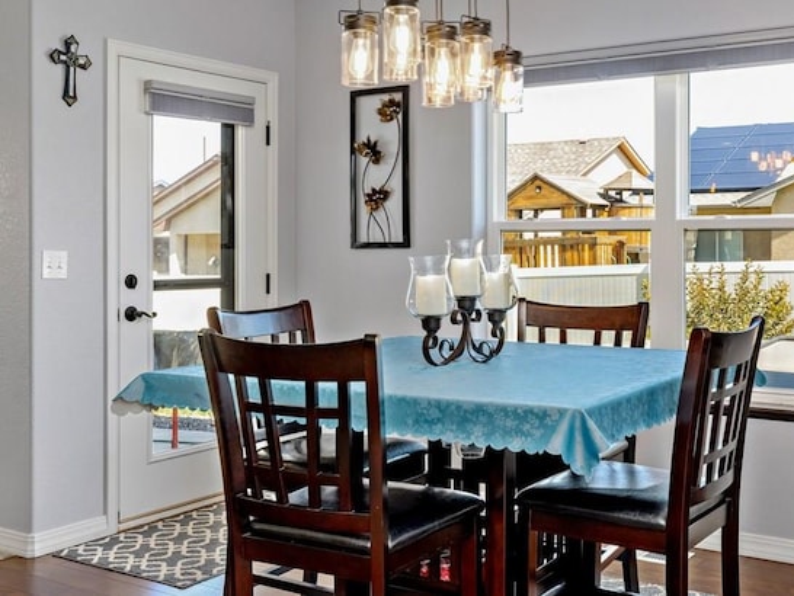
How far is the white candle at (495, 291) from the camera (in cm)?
288.1
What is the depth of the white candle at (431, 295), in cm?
271.9
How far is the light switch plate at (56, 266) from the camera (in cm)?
390.2
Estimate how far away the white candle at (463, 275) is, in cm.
277.5
